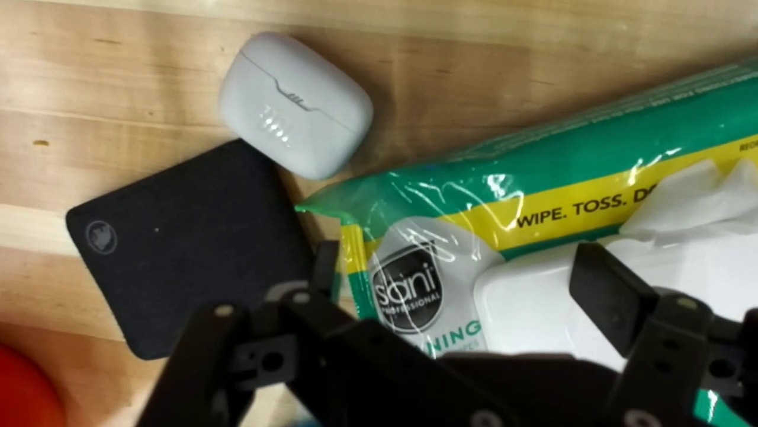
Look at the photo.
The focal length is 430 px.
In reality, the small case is 0.06 metres wide.
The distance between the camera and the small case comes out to 0.18 metres.
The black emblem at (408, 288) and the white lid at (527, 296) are 0.04 metres apart.
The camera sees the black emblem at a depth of 0.16 metres.
